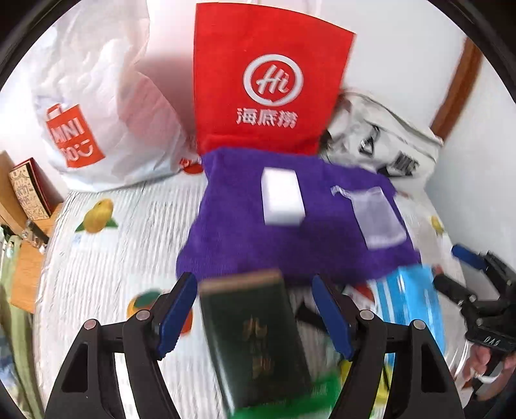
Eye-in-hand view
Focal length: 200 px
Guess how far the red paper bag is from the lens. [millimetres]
236 millimetres

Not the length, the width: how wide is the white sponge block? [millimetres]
55 millimetres

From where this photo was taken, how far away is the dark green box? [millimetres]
139 millimetres

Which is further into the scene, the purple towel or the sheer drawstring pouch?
the sheer drawstring pouch

